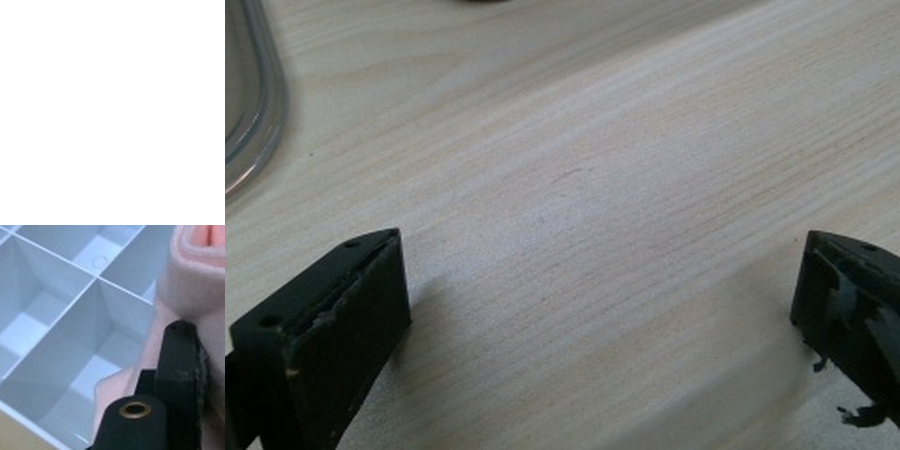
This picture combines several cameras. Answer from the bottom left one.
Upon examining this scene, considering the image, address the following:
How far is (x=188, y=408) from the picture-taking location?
0.073 m

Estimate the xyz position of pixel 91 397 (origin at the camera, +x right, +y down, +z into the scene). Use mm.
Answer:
(-11, 35, 237)

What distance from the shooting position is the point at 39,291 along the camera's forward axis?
279 millimetres

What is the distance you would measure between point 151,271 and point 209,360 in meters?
0.181

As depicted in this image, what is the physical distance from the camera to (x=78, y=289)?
24.2 cm

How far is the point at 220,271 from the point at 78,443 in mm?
169

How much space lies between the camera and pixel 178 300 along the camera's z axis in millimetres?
90

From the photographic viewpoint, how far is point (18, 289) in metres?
0.263

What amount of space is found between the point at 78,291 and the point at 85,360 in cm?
4.2

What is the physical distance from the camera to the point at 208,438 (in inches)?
3.61

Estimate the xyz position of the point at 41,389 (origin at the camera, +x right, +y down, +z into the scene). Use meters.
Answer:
(-0.036, 0.027, 0.218)

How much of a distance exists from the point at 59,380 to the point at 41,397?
1.4 centimetres

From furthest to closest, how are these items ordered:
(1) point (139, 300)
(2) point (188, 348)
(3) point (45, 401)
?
(3) point (45, 401), (1) point (139, 300), (2) point (188, 348)

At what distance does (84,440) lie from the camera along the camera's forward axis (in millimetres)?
225

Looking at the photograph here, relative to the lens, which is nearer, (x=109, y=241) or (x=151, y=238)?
(x=151, y=238)

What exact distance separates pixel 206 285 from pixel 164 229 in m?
0.177

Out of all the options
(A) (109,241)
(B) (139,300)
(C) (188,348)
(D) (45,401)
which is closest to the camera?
(C) (188,348)

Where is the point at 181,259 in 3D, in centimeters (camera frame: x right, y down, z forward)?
(1.5, -1.7, 8.3)

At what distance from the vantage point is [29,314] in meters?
0.276

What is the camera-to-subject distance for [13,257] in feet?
0.807

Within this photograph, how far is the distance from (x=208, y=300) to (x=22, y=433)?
18.1 centimetres

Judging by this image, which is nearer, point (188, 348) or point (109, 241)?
point (188, 348)

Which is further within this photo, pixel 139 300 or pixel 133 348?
pixel 133 348
